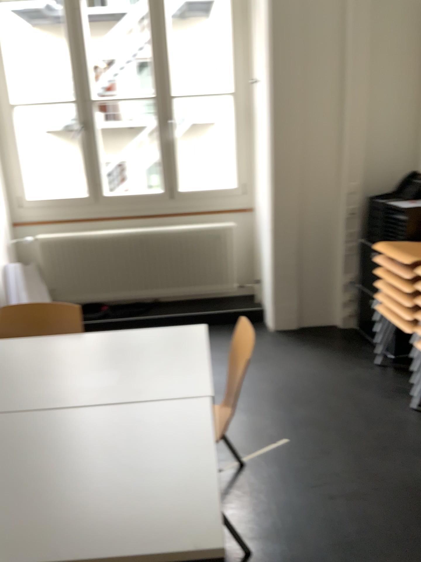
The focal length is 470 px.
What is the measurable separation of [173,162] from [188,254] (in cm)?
77

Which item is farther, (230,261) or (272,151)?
(230,261)

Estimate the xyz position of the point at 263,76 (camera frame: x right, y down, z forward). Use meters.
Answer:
(0.36, -1.35, 3.21)

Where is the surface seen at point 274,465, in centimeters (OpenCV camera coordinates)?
(31, 93, 230)

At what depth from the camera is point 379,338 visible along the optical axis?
312cm

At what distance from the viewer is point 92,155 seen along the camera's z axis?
3775mm

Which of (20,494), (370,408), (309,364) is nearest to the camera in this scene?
(20,494)

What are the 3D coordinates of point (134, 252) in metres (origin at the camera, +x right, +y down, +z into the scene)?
(-0.63, -0.19, 3.95)

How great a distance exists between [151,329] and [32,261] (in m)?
2.18

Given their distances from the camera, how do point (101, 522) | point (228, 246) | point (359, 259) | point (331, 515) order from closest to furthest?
1. point (101, 522)
2. point (331, 515)
3. point (359, 259)
4. point (228, 246)

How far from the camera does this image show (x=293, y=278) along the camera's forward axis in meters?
3.70

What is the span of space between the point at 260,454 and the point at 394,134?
96.1 inches

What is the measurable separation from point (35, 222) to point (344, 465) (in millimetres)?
2977

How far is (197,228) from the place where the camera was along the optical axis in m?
3.95

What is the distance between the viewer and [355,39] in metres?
3.20

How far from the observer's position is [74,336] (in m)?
2.14

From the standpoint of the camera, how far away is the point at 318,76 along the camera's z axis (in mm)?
3270

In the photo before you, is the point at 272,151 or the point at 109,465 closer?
the point at 109,465

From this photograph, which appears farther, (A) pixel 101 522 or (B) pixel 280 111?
(B) pixel 280 111

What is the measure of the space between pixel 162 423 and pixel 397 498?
1.26 m

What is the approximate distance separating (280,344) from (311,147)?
1.47m

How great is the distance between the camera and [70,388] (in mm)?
1681

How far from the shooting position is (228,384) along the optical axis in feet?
6.61
